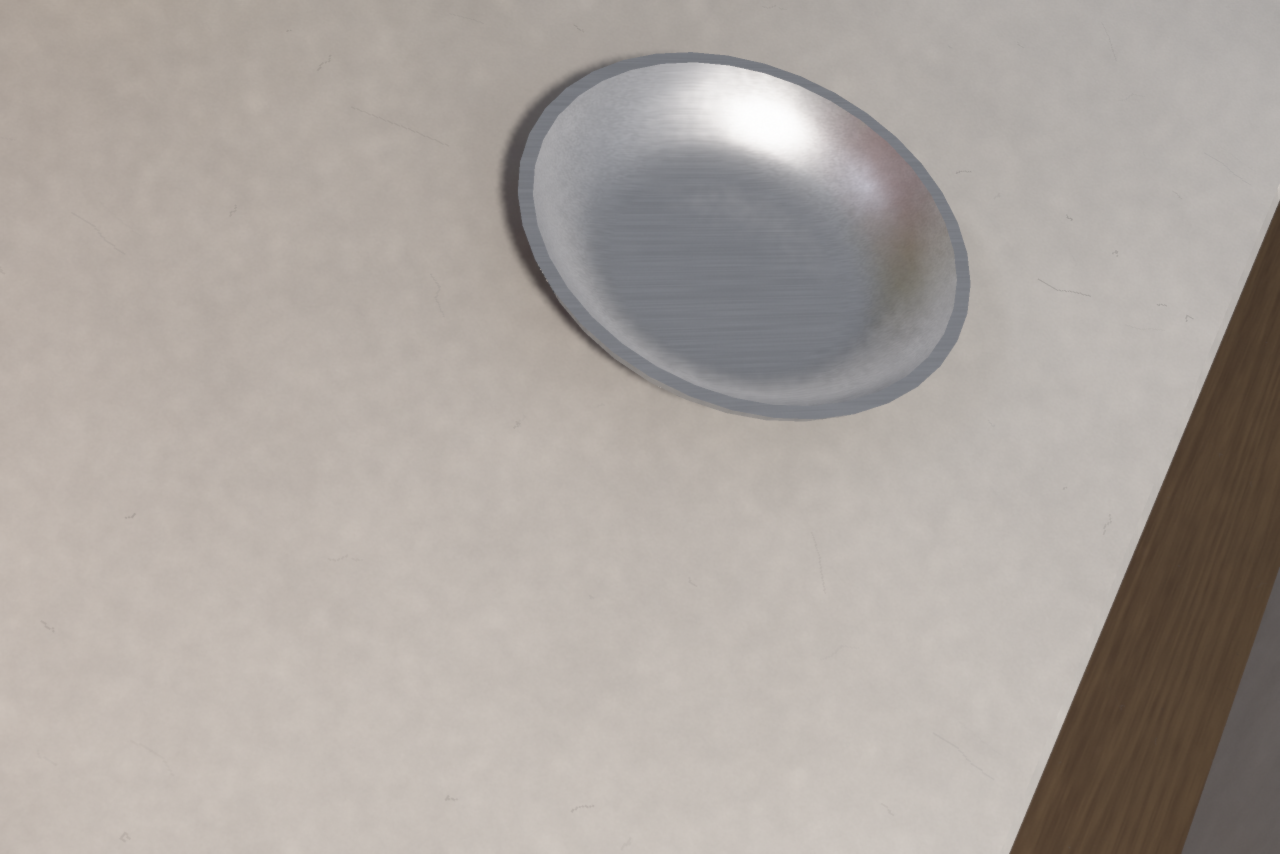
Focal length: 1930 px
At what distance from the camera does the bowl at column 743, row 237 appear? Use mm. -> 404 millimetres
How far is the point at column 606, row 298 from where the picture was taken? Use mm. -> 383 millimetres
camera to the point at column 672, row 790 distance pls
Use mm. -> 330 millimetres
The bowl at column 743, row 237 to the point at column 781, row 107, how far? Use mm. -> 32 millimetres
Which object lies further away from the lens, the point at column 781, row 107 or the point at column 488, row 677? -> the point at column 781, row 107
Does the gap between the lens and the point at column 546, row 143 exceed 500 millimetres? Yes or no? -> no
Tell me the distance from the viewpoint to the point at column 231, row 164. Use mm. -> 383 millimetres
